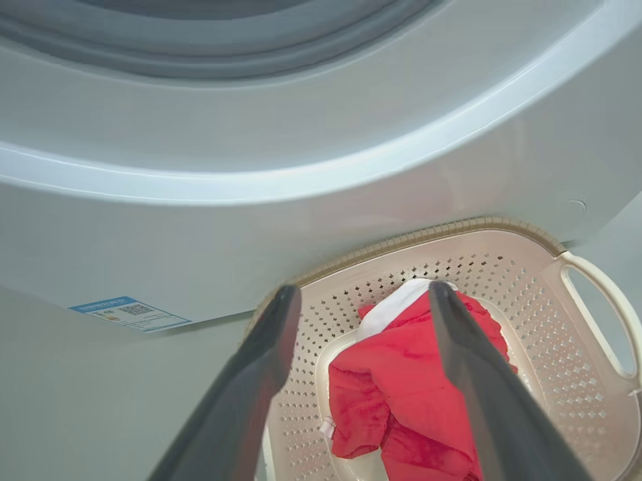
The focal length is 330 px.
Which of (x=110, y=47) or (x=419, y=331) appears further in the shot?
(x=419, y=331)

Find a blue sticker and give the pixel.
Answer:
[129, 312]

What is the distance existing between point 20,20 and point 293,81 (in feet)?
0.384

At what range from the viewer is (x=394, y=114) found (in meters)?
0.199

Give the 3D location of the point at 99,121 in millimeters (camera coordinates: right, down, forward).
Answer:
(-116, -63, 186)

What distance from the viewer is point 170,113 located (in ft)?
0.610

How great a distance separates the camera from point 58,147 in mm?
199

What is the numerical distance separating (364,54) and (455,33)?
1.83 inches

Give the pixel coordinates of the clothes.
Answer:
(400, 394)

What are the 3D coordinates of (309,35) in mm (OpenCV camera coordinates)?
(-6, -103, 168)

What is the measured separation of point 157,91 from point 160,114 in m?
0.015

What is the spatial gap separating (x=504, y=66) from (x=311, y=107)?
110 mm

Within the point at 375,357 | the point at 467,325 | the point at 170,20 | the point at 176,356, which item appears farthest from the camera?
the point at 176,356

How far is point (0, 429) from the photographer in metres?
0.324

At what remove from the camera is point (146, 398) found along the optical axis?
32.8cm

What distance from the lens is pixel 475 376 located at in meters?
0.072

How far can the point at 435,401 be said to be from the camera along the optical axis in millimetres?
228

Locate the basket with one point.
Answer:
(602, 321)

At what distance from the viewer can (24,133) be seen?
0.615ft

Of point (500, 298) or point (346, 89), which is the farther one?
point (500, 298)
